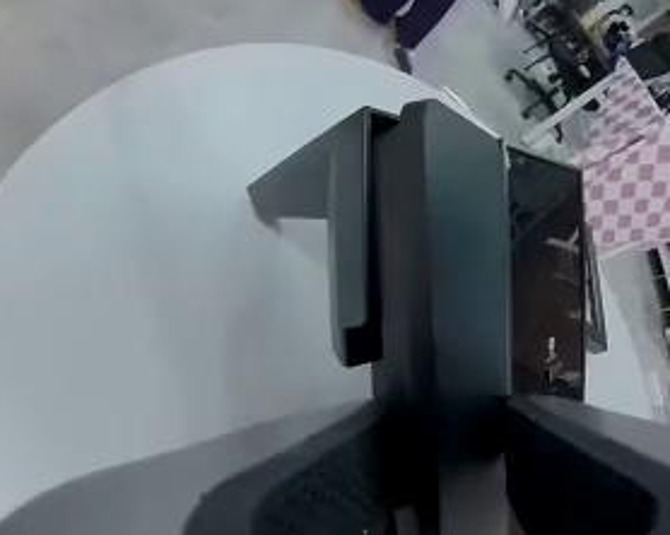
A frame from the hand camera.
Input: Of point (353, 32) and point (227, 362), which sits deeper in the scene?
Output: point (353, 32)
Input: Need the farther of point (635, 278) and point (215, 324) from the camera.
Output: point (635, 278)
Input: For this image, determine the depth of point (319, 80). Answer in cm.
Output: 22.1
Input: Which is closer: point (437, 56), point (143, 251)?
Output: point (143, 251)
